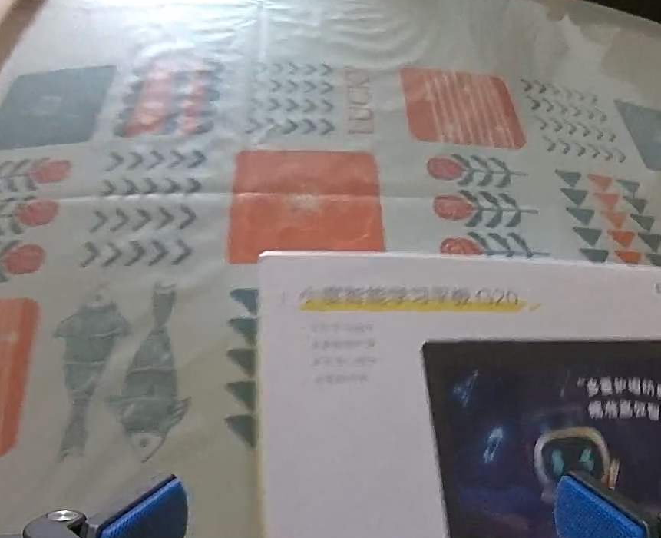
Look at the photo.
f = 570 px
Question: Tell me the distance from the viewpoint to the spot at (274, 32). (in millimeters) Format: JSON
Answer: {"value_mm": 508}

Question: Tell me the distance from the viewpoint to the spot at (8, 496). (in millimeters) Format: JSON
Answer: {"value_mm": 255}

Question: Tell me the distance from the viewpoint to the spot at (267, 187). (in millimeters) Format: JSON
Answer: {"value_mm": 394}

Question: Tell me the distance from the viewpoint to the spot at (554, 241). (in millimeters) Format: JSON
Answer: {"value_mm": 398}

